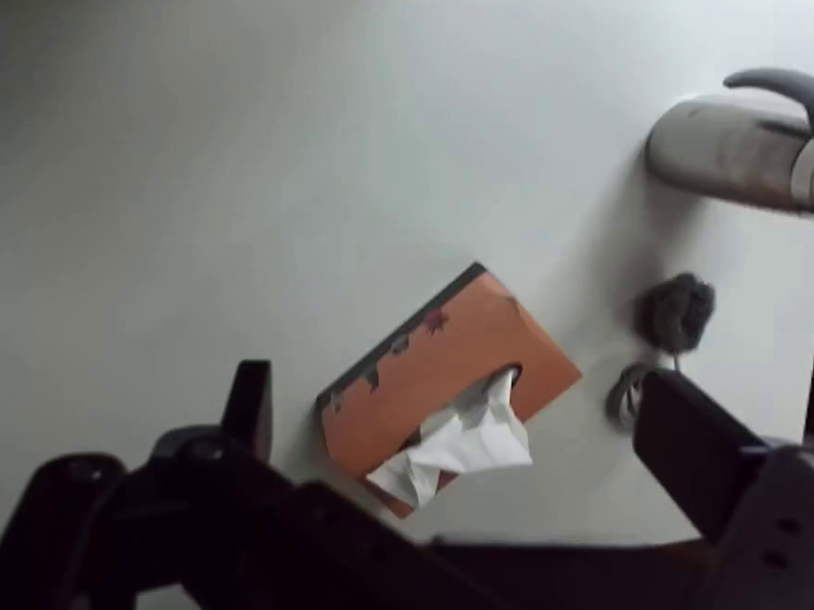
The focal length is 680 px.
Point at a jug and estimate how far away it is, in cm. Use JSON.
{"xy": [737, 152], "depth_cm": 53.2}
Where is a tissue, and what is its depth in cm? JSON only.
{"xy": [475, 446], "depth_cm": 60.6}
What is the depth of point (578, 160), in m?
0.72
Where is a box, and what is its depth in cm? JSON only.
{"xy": [429, 378], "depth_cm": 64.2}
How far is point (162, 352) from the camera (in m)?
0.74
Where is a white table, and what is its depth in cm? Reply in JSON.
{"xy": [103, 256], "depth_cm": 69.3}
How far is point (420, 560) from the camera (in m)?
0.08
